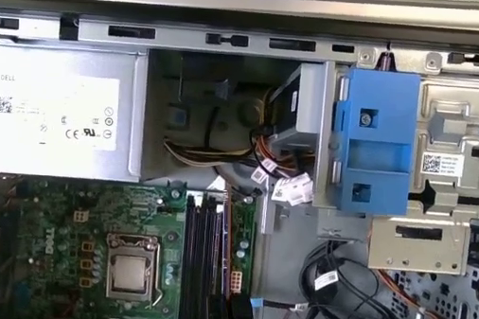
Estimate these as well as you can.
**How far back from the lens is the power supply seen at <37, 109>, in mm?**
225 millimetres.

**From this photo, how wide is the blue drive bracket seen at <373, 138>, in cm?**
It's about 4.4 centimetres across.

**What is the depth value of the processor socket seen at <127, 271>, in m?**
I'd say 0.371 metres.

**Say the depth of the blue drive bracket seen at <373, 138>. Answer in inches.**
Roughly 8.4 inches from the viewpoint.

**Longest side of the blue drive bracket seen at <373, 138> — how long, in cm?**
It's about 8.2 centimetres long.

